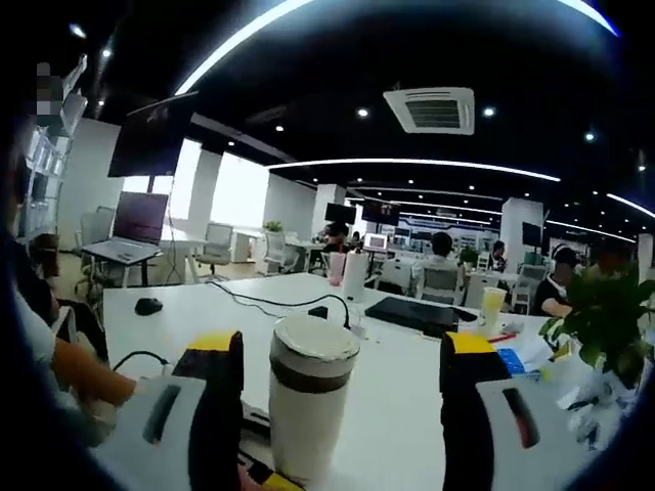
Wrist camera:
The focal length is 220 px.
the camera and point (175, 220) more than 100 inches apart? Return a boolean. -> True
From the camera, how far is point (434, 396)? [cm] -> 31.3 centimeters
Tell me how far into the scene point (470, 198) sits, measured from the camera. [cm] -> 497.0 centimeters
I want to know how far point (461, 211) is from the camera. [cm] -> 511.2 centimeters
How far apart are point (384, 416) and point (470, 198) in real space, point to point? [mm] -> 5990 millimeters
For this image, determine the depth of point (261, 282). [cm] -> 98.2 centimeters
